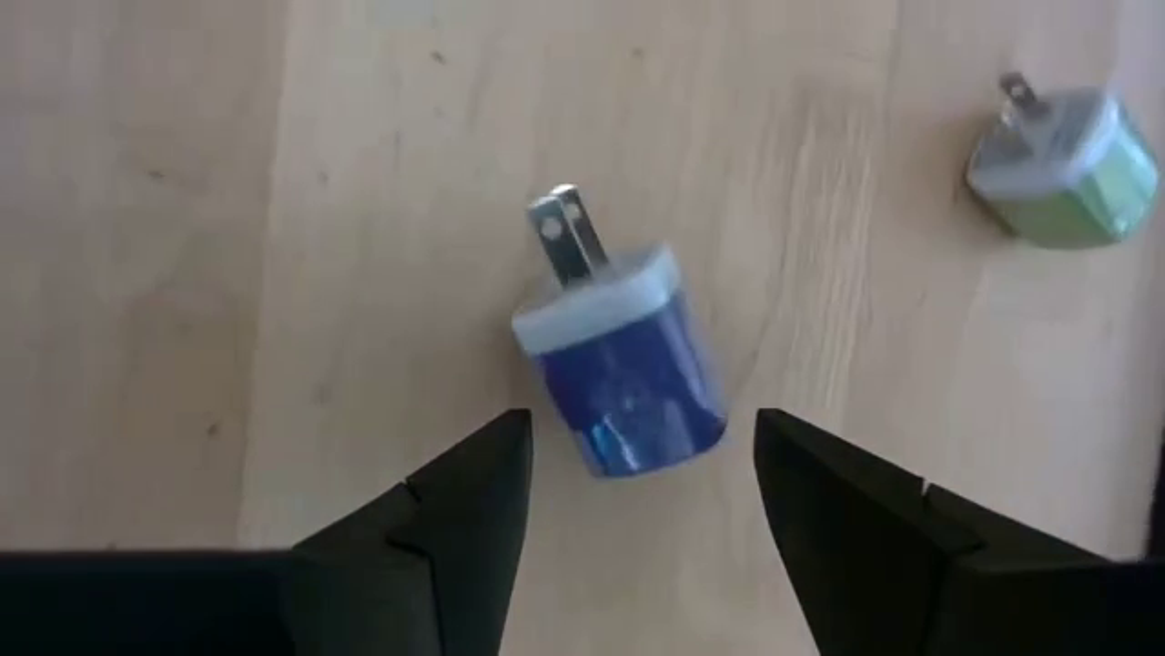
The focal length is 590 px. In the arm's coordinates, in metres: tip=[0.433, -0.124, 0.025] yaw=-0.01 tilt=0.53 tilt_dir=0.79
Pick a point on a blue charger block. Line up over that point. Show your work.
Blue charger block: pixel (605, 330)
Spot straight below the gripper: (641, 431)
Gap right in the image ≈ -0.012 m
Gap up in the image ≈ 0.019 m
Image right, in the arm's axes = (cos(yaw), sin(yaw)) = (cos(-0.01), sin(-0.01)) = (1.000, -0.010)
Image up, in the arm's axes = (-sin(yaw), cos(yaw)) = (0.010, 1.000)
Move = gap right · image right + gap up · image up = -0.012 · (1.000, -0.010) + 0.019 · (0.010, 1.000) = (-0.012, 0.019) m
Target = tip + move = (0.433, -0.124) + (-0.012, 0.019) = (0.421, -0.105) m
Distance to move = √((-0.012)² + 0.019²) = 0.022 m
Lined up to begin with (within 0.02 m)? 0.022 ≥ 0.02, so no
